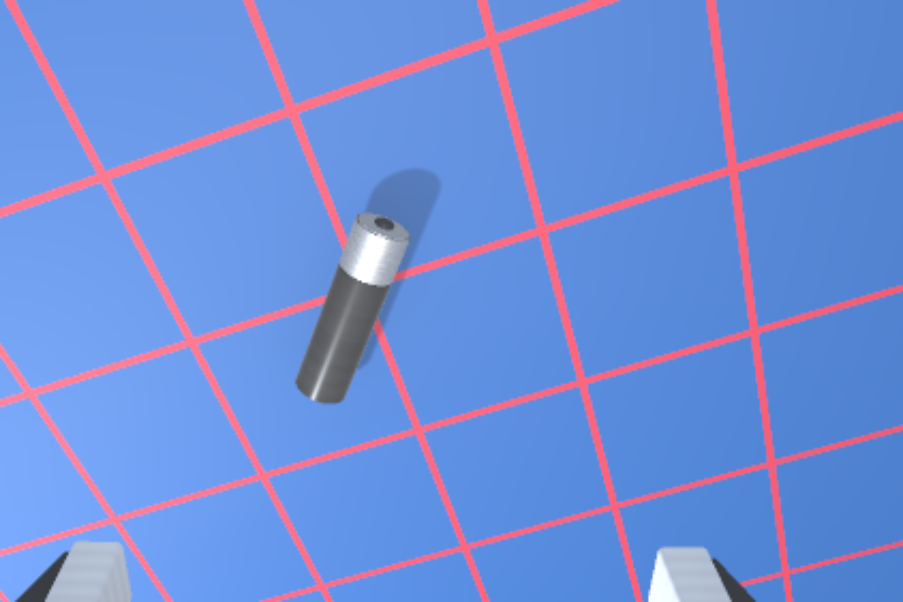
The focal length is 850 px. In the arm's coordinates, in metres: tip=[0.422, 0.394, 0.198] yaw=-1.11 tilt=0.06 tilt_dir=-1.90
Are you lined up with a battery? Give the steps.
Battery: pixel (351, 307)
Where the gripper would land: (378, 279)
Offset right in the image: about -0.006 m
Offset up in the image: about -0.008 m
Image right, in the arm's axes = (cos(yaw), sin(yaw)) = (cos(-1.11), sin(-1.11)) = (0.445, -0.896)
Image up, in the arm's axes = (-sin(yaw), cos(yaw)) = (0.896, 0.445)
Move = offset right * image right + offset up * image up = -0.006 * (0.445, -0.896) + (-0.008) * (0.896, 0.445) = (-0.010, 0.002) m
Target = tip + move = (0.422, 0.394) + (-0.010, 0.002) = (0.412, 0.396) m
Distance to move = sqrt((-0.010)^2 + 0.002^2) = 0.010 m
Lined up (within 0.02 m)? 0.010 < 0.02, so yes
